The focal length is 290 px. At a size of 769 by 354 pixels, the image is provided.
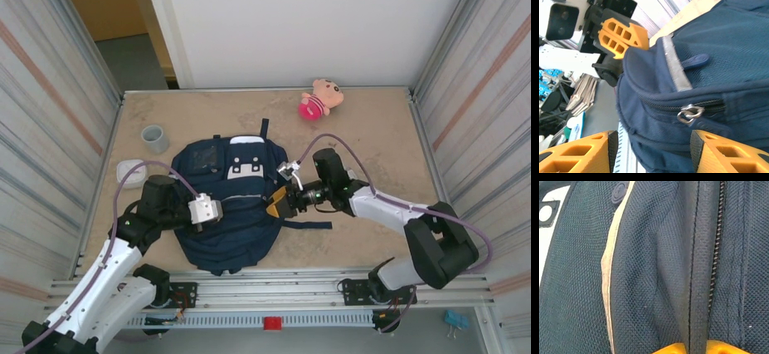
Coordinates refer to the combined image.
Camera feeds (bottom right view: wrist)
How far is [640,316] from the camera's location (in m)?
0.117

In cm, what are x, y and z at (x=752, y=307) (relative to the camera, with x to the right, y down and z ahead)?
(3.8, 1.5, 10.8)

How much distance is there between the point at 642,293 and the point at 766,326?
0.163 feet

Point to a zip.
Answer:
(716, 251)

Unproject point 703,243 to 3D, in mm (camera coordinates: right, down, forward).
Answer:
(16, -8, 92)

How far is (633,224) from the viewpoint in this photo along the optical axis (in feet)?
0.412

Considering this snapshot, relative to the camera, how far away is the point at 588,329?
0.145 metres

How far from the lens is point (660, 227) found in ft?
0.404

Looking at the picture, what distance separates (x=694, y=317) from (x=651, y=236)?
0.050 m

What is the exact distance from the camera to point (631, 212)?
0.418 feet

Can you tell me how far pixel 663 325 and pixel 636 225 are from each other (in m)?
0.043

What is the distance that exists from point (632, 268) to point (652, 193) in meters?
0.034

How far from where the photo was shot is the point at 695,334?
8.3 centimetres

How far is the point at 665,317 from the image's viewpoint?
11.3 centimetres

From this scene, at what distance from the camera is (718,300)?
0.334 ft
